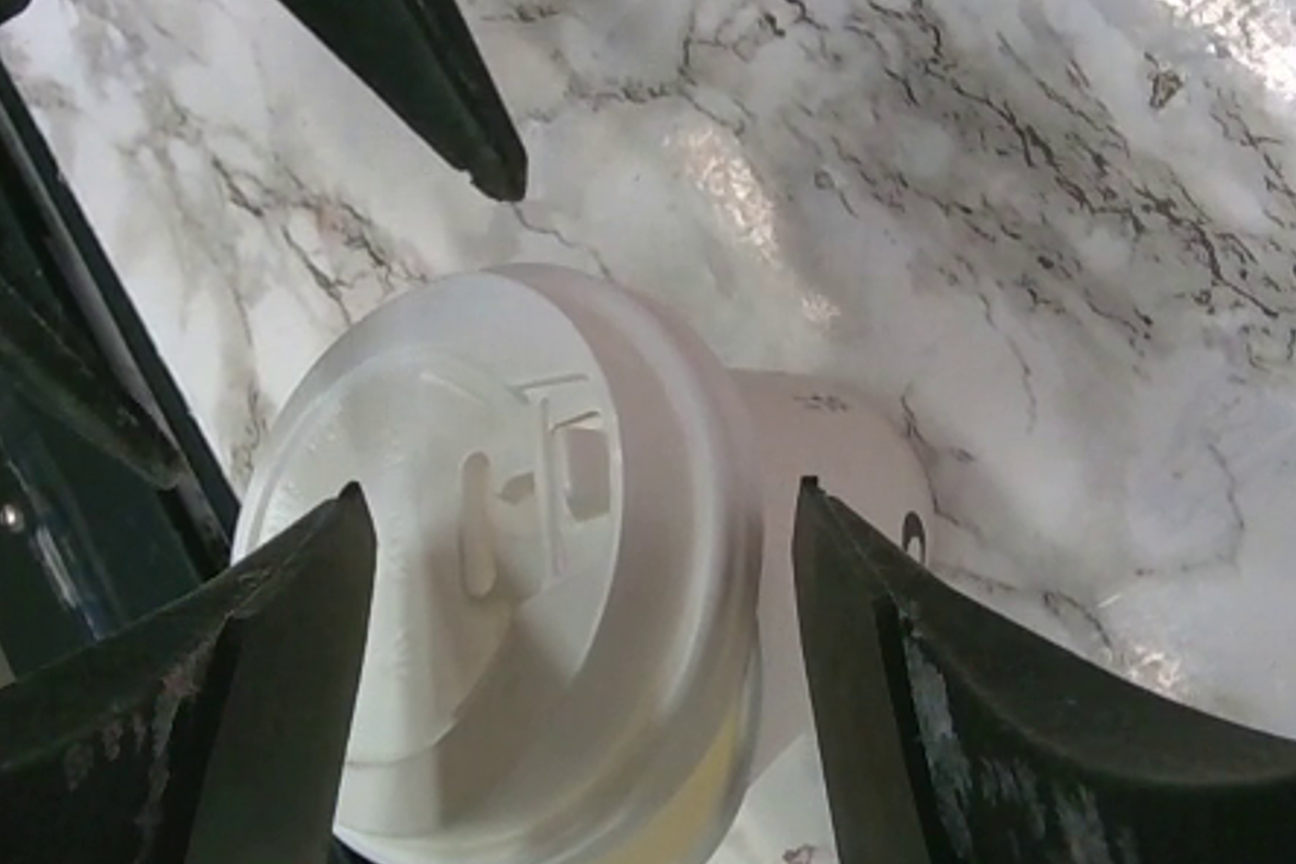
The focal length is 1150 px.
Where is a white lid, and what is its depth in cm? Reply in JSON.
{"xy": [544, 442], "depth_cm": 14.7}
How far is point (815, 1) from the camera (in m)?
0.251
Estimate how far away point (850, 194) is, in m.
0.249
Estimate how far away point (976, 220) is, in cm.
23.4
